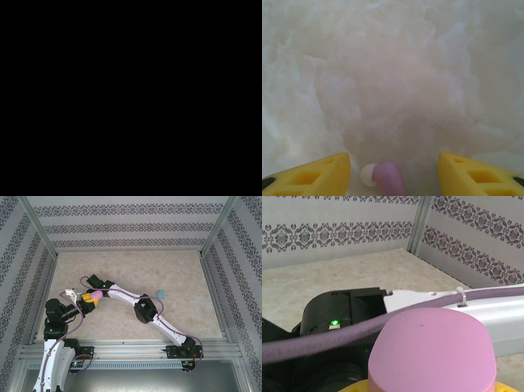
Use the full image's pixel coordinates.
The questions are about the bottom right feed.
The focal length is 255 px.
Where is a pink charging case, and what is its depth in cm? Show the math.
Pixel: (431, 361)
Opposite edges: (368, 382), (494, 382)
Apparent size = 494 - 368 = 126 px
Physical size ≈ 3.4 cm
Distance = focal length × physical size / apparent size = 255 × 3.4 / 126 = 6.9 cm
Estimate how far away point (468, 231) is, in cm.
89.9
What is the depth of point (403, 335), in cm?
8.4
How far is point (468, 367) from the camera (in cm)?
7.2
